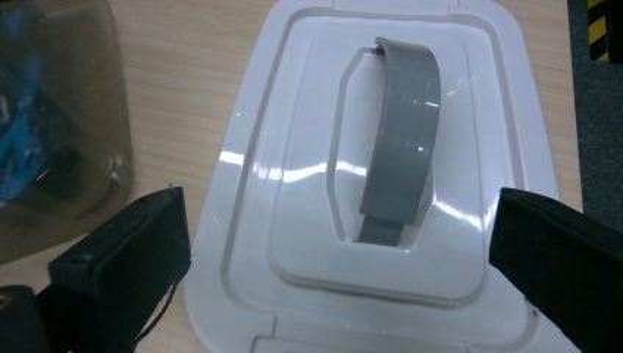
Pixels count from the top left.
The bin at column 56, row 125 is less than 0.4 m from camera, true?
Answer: Yes.
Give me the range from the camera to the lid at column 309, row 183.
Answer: Looks like 0.170 m.
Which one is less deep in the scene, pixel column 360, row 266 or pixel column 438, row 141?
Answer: Should be pixel column 360, row 266.
